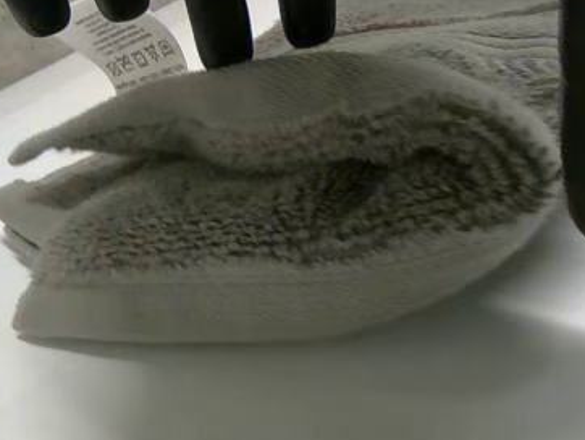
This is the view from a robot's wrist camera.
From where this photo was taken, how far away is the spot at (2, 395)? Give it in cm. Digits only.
22.5

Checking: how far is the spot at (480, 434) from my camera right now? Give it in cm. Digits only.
15.2

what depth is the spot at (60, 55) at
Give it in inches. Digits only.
28.2

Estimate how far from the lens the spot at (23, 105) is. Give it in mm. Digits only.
585

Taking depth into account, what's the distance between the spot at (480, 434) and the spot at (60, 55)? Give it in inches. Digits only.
26.9

